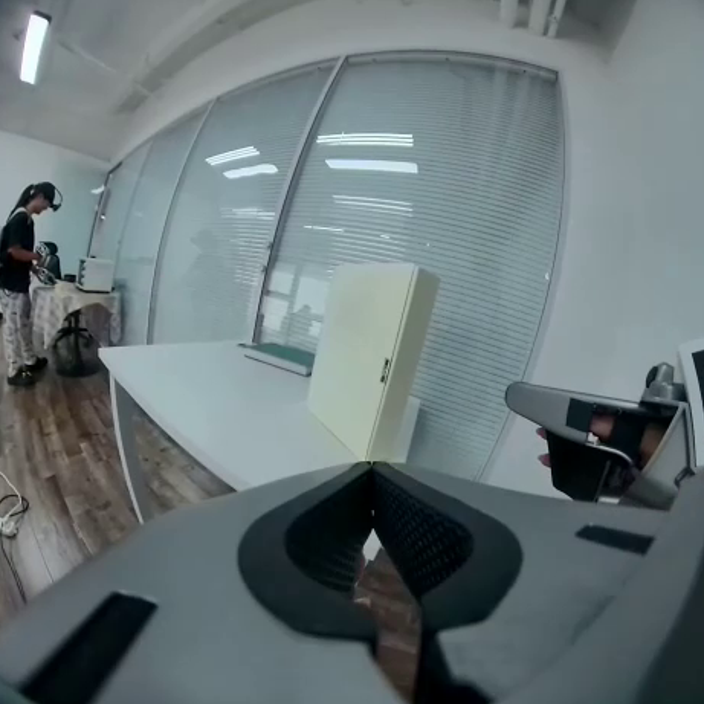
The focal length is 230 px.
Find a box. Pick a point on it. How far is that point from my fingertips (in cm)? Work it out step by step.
Where the fingertips would meet: at (389, 455), depth ≈ 11.0 cm
Box: at (365, 362), depth ≈ 36.0 cm
Ahead = object depth - fingertip depth = 36.0 - 11.0 = 25.0 cm
Right of the fingertips ≈ -2.1 cm
Down from the fingertips ≈ -3.3 cm
Total distance = √(ahead² + right² + down²) = √(25.0² + (-2.1)² + (-3.3)²) = 25.3 cm
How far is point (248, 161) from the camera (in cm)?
91.4
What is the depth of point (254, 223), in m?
0.918
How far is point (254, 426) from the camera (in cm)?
36.7
